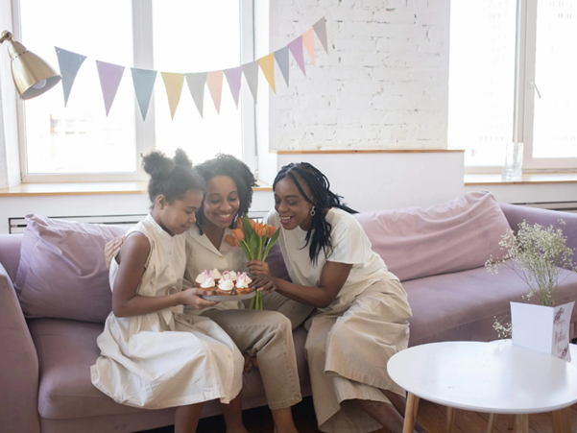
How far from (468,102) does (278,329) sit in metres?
2.58

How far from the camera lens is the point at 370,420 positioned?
6.23 ft

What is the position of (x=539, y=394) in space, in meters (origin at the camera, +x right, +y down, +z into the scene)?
(0.60, 0.42, 1.32)

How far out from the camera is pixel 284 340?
1803mm

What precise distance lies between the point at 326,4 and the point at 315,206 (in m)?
1.60

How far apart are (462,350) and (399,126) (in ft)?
6.52

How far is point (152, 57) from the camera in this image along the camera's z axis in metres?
3.10

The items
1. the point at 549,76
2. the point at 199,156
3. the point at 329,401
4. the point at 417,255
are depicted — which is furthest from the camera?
the point at 549,76

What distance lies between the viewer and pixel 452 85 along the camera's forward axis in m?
3.70

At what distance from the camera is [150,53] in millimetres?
3097

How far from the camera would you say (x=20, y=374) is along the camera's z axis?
159 centimetres

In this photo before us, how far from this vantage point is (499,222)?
294 cm

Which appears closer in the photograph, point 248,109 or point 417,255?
point 417,255

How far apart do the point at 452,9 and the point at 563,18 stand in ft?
2.76

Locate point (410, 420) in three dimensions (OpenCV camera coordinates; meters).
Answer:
(0.33, 0.55, 1.50)

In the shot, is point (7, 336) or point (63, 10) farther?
point (63, 10)

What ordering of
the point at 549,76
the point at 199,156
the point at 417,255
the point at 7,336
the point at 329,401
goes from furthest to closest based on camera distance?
1. the point at 549,76
2. the point at 199,156
3. the point at 417,255
4. the point at 329,401
5. the point at 7,336

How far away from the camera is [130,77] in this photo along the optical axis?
317 centimetres

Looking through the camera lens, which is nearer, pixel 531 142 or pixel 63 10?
pixel 63 10

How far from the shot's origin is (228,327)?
1883mm

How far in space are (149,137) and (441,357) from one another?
2178 mm

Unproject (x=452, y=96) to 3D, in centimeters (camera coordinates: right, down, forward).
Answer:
(110, -80, 371)

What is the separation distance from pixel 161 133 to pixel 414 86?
152 cm
